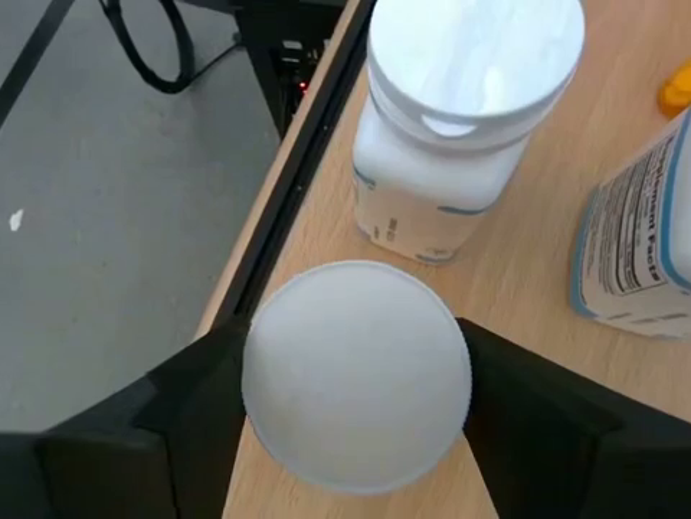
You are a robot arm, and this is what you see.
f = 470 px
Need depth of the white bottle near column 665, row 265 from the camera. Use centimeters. 10.2 centimetres
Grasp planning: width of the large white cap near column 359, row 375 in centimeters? 4.3 centimetres
